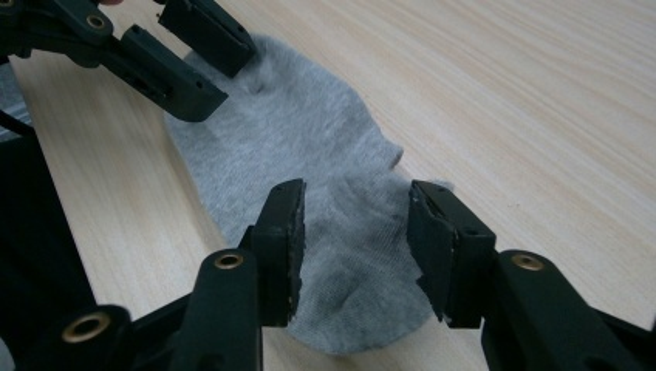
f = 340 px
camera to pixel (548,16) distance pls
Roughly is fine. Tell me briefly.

About 21 cm.

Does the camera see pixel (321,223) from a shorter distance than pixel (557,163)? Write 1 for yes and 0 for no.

1

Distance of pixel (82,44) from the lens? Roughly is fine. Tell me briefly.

11 cm or so.

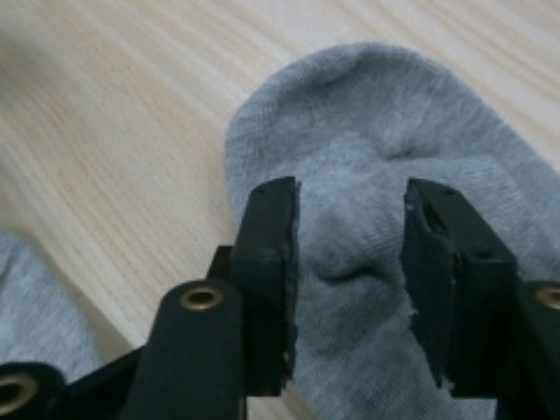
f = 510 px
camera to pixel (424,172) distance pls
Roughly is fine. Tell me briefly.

About 12 cm.

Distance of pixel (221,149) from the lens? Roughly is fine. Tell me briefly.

15 cm or so.

